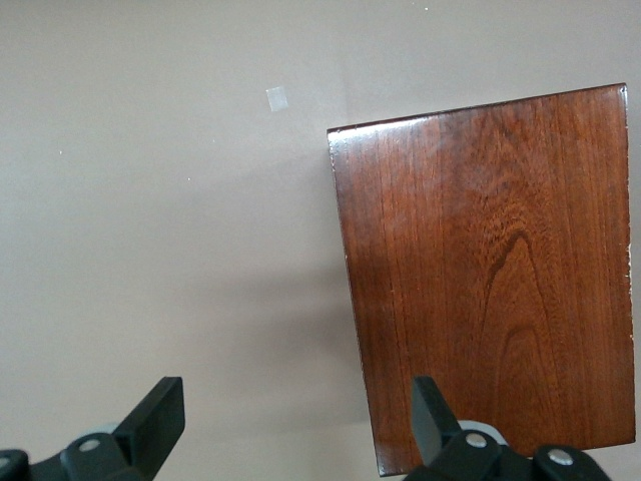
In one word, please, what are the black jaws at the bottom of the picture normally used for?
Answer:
Gripping
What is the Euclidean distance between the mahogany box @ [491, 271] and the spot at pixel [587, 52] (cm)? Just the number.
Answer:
38.4
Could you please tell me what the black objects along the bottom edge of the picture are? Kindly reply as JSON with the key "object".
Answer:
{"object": "gripper fingers"}
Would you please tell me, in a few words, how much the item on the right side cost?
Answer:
Sorry, the photo can't show that.
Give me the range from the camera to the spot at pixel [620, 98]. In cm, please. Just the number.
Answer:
32.5
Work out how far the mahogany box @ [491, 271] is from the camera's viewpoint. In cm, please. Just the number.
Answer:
34.9
